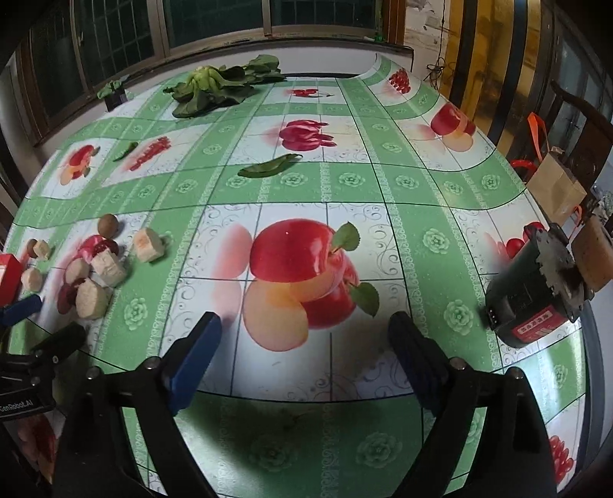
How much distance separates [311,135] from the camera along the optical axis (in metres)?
0.24

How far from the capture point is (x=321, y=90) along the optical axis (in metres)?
0.37

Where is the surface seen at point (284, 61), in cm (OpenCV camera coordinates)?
(-9.8, -95.9, 89.1)

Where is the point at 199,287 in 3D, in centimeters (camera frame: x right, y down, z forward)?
(-6.3, 2.1, 13.2)

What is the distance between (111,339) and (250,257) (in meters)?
0.11

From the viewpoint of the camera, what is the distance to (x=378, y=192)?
17.9 cm

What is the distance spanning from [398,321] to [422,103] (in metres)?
0.34

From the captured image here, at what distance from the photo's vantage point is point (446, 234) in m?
0.15

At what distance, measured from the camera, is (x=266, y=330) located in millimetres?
117

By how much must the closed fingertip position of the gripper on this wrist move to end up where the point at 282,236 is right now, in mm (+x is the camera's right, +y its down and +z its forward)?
(-15, -47, 25)

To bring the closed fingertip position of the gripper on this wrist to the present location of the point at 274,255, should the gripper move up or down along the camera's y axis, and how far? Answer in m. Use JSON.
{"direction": "up", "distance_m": 0.035}

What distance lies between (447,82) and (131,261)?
1522 millimetres

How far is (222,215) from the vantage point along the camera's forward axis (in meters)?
0.17

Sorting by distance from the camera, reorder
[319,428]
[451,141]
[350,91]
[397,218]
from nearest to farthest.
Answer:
[319,428], [397,218], [451,141], [350,91]

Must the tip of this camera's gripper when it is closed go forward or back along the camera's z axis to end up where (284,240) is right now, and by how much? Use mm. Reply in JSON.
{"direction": "forward", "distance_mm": 23}

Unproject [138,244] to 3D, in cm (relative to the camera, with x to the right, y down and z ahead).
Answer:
(-11.1, -0.6, 12.9)

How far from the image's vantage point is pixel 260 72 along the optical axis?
1.267ft

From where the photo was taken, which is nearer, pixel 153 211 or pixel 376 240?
pixel 376 240

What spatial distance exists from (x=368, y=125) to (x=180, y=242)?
0.26 metres

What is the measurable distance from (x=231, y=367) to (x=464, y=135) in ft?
1.04

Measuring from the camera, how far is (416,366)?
0.07 metres

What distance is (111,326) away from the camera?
4.45 inches

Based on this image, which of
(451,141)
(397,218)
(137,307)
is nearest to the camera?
(137,307)

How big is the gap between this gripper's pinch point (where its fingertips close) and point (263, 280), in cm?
3.2

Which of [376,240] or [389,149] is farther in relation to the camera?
[389,149]

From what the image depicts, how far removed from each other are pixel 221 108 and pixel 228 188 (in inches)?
9.85

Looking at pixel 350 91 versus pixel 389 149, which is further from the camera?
pixel 350 91
